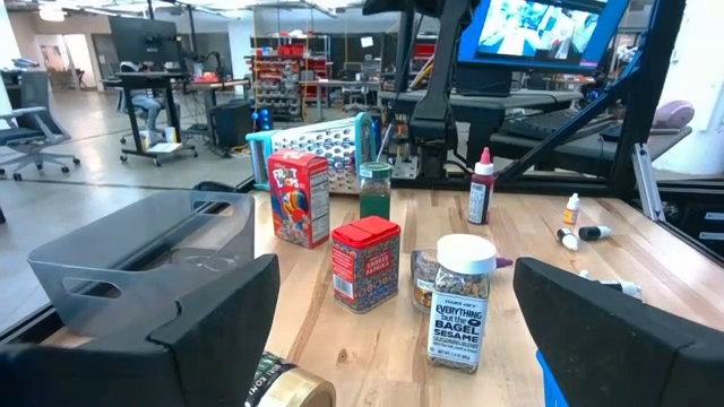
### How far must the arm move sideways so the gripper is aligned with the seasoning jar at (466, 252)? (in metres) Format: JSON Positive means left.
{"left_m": -0.072}

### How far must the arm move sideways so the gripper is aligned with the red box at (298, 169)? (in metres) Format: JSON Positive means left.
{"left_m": 0.102}

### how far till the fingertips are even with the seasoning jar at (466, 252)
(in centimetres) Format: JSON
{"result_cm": 17.2}

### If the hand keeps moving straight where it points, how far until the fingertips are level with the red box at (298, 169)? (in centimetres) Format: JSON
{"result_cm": 38.7}

